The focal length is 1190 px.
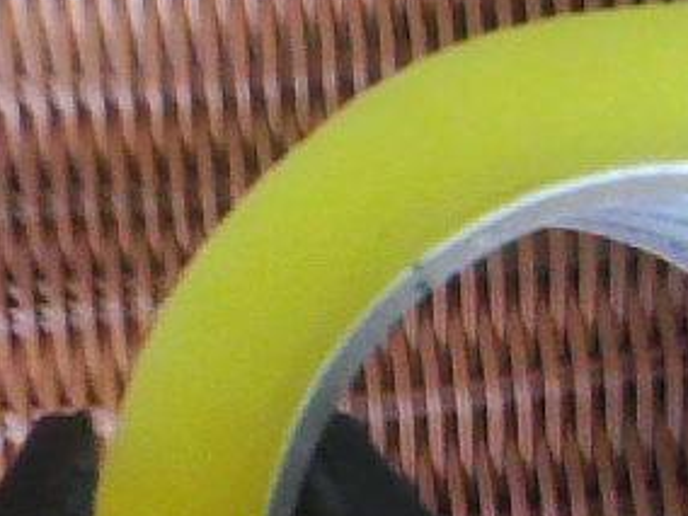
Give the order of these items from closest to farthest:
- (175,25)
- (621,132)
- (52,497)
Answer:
1. (52,497)
2. (621,132)
3. (175,25)

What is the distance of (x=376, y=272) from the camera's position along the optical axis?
0.109 meters

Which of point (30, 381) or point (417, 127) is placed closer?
point (417, 127)

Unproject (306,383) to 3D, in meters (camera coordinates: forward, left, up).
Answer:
(0.107, 0.003, -0.011)

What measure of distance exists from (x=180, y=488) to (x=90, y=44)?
11.3 cm

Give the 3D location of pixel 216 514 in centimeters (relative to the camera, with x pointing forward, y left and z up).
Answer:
(10.4, 1.1, -2.2)

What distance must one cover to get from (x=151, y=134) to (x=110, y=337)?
36 mm

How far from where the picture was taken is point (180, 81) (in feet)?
0.658

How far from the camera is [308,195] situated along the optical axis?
0.366ft

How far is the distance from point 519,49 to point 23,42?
4.27 inches

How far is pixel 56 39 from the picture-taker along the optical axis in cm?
19.8

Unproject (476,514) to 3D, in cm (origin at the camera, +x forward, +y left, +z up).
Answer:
(21.1, -2.2, -4.4)

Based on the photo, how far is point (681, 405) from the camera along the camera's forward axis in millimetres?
214

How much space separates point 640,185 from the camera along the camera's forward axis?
0.375 ft

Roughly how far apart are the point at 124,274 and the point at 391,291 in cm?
10.2

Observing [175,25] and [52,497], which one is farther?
[175,25]

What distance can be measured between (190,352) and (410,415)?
0.341 feet

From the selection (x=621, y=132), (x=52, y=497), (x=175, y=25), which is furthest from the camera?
(x=175, y=25)

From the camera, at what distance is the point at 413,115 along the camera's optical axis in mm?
114

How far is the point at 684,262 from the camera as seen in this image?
0.169 meters

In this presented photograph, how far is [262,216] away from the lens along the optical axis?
11.2 centimetres

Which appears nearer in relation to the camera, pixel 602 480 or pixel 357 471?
pixel 357 471
